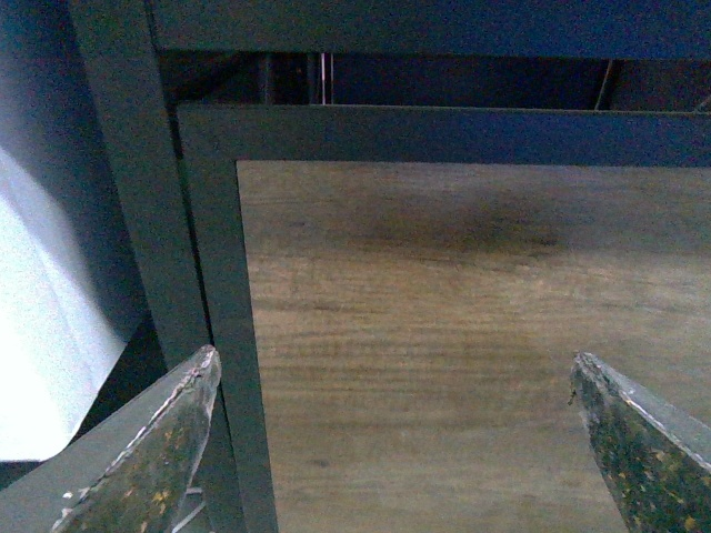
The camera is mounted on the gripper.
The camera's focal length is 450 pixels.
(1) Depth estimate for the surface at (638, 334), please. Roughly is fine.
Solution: Maybe 30 centimetres.
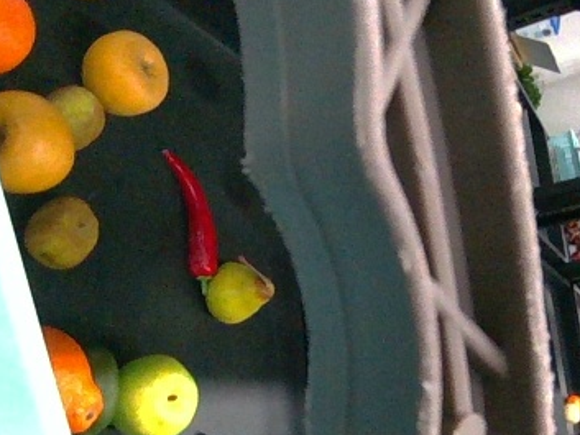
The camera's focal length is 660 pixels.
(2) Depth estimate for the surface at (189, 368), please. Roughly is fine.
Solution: Maybe 70 centimetres.
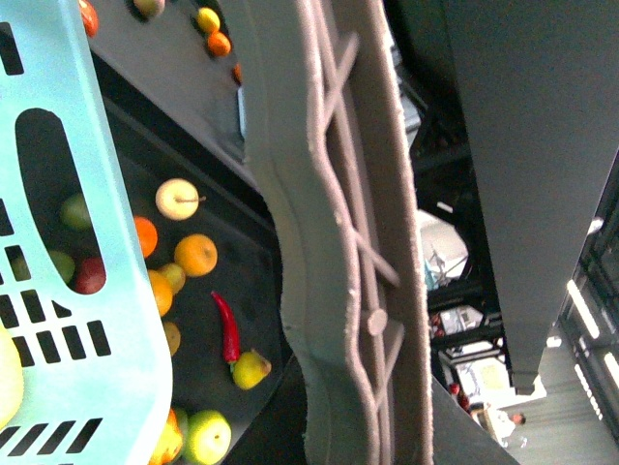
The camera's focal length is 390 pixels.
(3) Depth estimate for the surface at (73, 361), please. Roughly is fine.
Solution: Maybe 24 centimetres.
